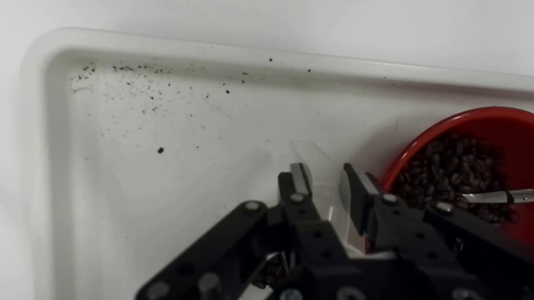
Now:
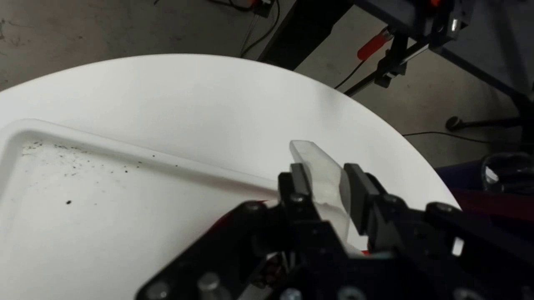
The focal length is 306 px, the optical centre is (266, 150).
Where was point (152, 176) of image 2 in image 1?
[267, 93]
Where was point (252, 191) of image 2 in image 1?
[426, 93]
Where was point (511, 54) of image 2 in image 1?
out of view
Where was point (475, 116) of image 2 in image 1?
out of view
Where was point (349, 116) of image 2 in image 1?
out of view
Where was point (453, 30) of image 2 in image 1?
out of view
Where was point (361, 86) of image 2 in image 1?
out of view
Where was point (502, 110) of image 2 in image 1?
out of view
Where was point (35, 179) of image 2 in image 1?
[105, 125]
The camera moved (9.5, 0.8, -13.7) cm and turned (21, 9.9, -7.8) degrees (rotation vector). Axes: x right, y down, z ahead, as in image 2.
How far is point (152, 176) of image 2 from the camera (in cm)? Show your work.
Same point in image 1: (267, 93)
Lens distortion: small
With the camera's turn undone = (267, 93) rotated by (-21, -9.9, 7.8) degrees = (213, 203)
Shift in x = 213 − 152 = 61 px
Pixels from centre = 213 − 266 = -53 px
Depth = (focal length × move right − pixels from centre × move ahead) ÷ shift = (306 × 9.5 − (-53) × (-13.7)) ÷ 61 = (2907 − 726.1) ÷ 61 = 2180.9 ÷ 61 = 35.8 cm
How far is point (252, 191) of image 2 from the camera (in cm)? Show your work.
Same point in image 1: (426, 93)
Lens distortion: small
With the camera's turn undone = (426, 93) rotated by (-21, -9.9, 7.8) degrees = (363, 224)
Shift in x = 363 − 252 = 111 px
Pixels from centre = 363 − 266 = 97 px
Depth = (focal length × move right − pixels from centre × move ahead) ÷ shift = (306 × 9.5 − 97 × (-13.7)) ÷ 111 = (2907 − (-1328.9)) ÷ 111 = 4235.9 ÷ 111 = 38.2 cm
